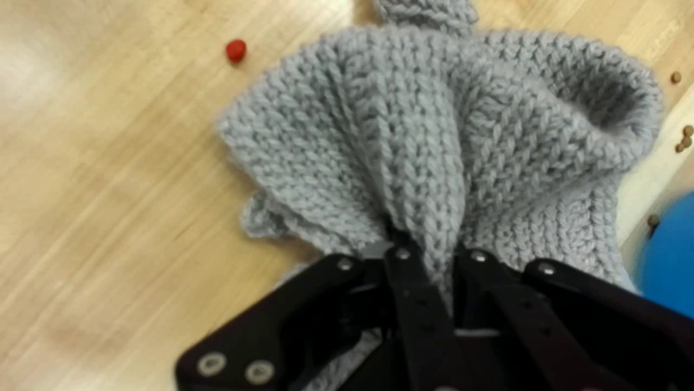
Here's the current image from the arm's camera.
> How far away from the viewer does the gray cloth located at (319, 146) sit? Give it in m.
Around 0.141 m
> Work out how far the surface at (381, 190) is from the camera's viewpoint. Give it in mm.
Around 134 mm
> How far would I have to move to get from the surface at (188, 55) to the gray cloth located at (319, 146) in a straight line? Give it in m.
Around 0.059 m
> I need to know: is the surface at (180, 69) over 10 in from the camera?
No
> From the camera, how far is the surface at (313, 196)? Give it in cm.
Around 14.3 cm
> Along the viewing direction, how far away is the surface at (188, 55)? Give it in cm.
Around 14.5 cm
